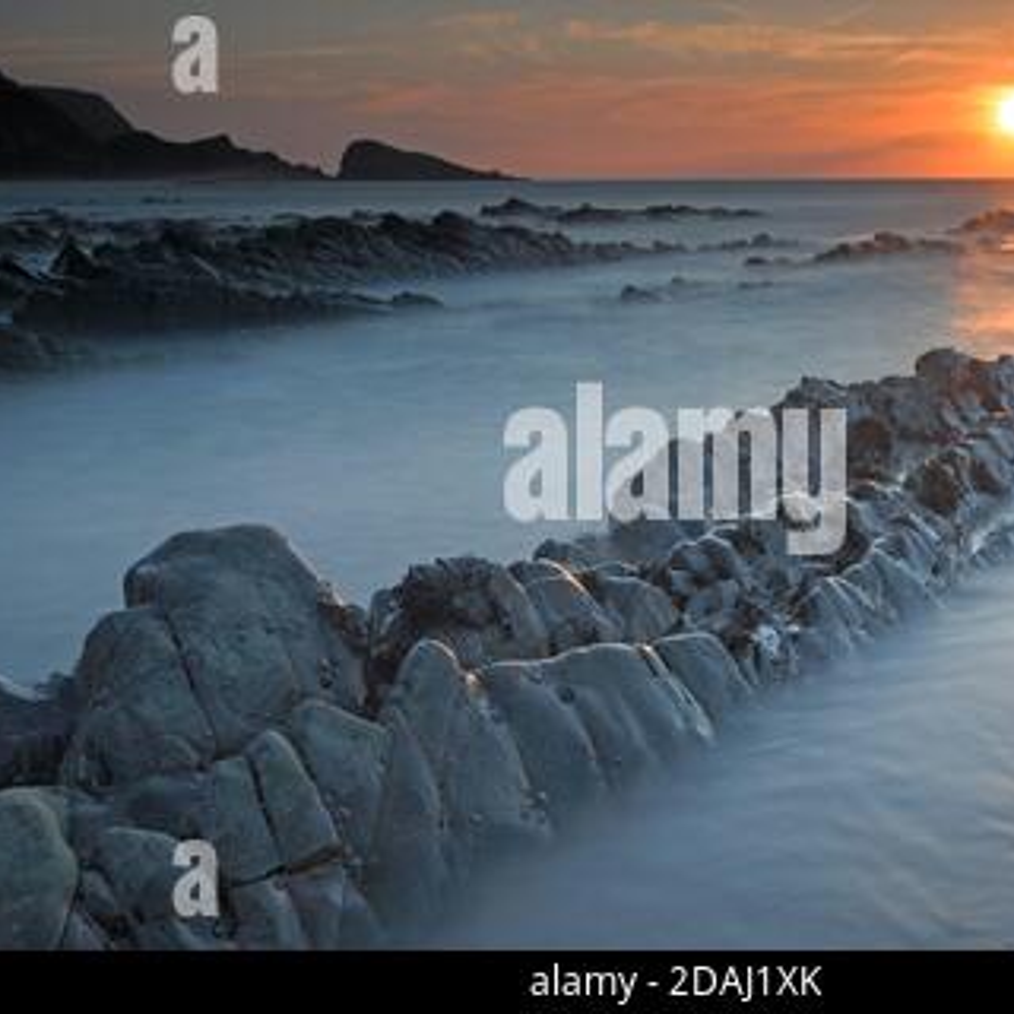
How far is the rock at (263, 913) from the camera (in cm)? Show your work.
Endpoints: (230, 890), (308, 948)
Physical size: about 41.4 cm
Apparent size = sqrt((308 - 230)^2 + (948 - 890)^2) = 97 px
Focal length: about 1330 px
Distance = focal length * physical size / apparent size = 1330 * 41.4 / 97 = 567.6 cm
